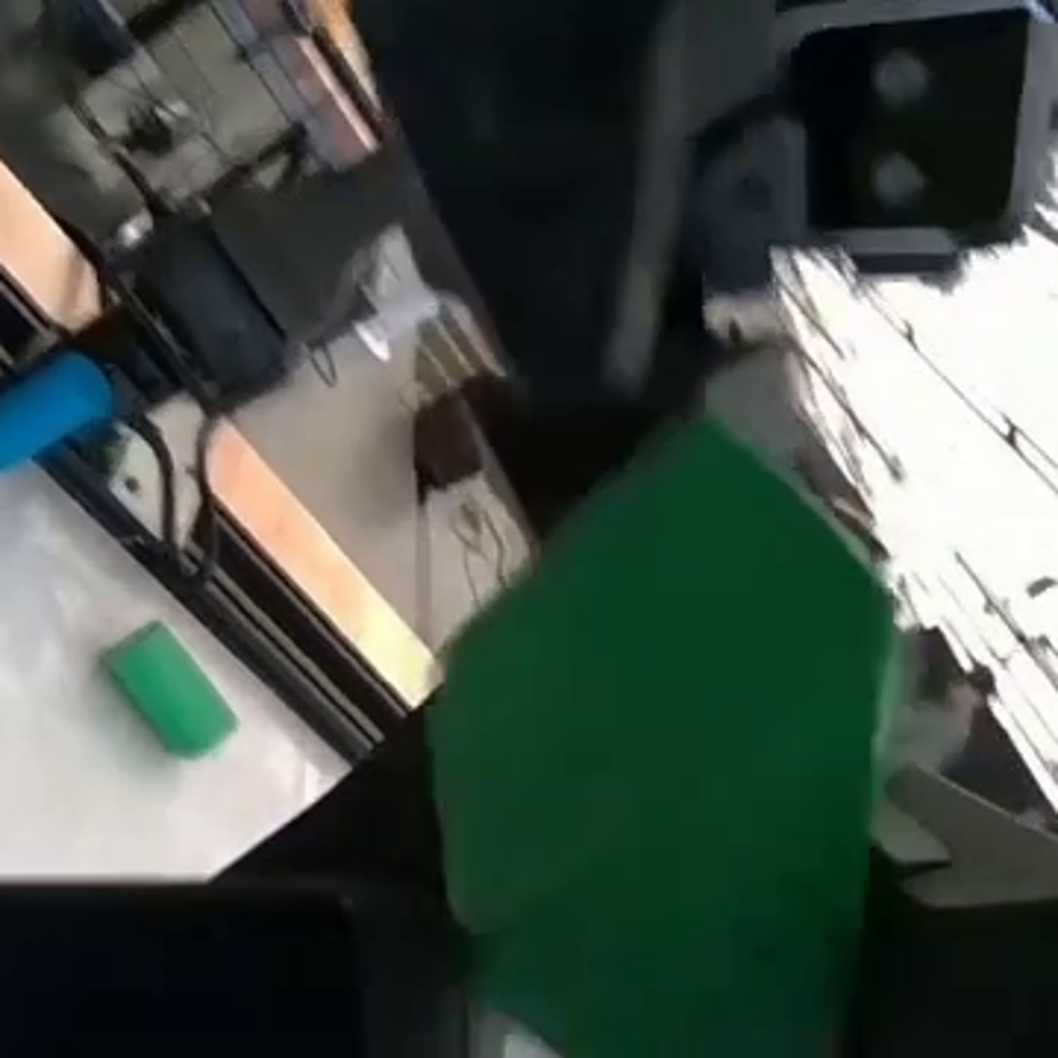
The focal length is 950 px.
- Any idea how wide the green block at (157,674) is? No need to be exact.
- Around 0.03 m
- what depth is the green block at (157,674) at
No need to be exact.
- Around 0.43 m
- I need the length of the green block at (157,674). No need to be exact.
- Around 0.06 m
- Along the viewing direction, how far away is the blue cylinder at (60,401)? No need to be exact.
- Around 0.42 m
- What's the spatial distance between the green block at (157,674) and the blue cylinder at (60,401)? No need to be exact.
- Around 0.13 m
